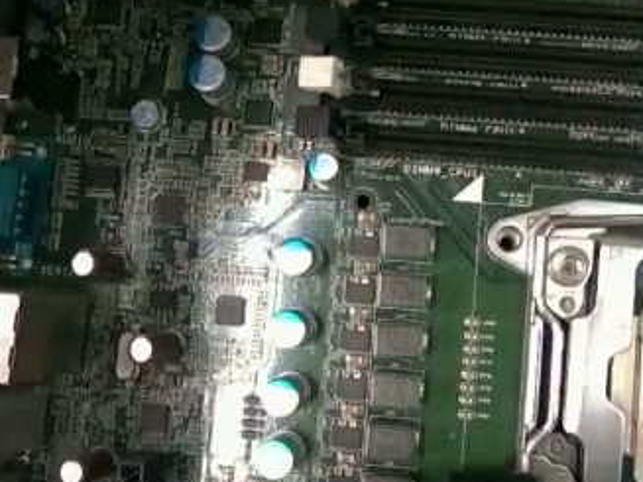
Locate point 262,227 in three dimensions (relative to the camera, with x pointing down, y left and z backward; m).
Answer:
(-0.003, 0.012, -0.177)

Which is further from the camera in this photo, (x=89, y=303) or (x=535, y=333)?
(x=89, y=303)

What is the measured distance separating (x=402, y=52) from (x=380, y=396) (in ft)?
0.246

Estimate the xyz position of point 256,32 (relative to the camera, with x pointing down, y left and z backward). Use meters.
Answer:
(-0.048, 0.014, -0.180)

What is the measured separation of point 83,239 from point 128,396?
0.120 ft

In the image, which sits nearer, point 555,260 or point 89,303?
point 555,260

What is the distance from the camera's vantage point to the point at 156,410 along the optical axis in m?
0.178

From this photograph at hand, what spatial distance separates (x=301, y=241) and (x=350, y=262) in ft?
0.042

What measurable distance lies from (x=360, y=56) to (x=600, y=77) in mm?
53

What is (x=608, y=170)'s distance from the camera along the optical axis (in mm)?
163

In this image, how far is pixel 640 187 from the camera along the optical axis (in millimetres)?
162

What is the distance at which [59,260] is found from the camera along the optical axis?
0.183 meters

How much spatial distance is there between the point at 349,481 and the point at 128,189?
0.265ft

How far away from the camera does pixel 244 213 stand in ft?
0.583

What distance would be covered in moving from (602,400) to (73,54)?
141mm

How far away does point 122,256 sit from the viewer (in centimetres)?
18.1

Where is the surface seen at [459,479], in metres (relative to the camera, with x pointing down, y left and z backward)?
(0.048, -0.028, -0.156)

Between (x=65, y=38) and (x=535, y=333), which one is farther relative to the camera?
(x=65, y=38)

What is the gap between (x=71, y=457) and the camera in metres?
0.171

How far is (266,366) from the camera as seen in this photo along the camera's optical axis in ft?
0.572

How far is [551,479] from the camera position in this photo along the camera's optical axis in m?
0.156
